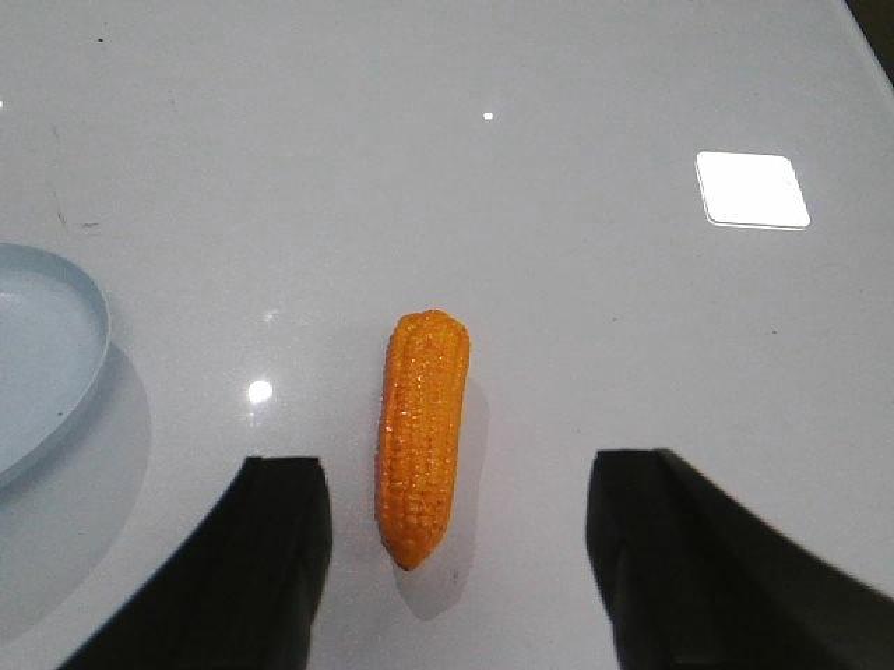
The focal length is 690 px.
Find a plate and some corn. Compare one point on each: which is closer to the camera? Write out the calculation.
Plate: pixel (53, 310), depth ≈ 42.1 cm
Corn: pixel (426, 363), depth ≈ 36.2 cm
Depths: 36.2 < 42.1
Closer: corn
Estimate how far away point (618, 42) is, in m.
0.633
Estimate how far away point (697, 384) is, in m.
0.413
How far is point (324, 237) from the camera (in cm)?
46.9
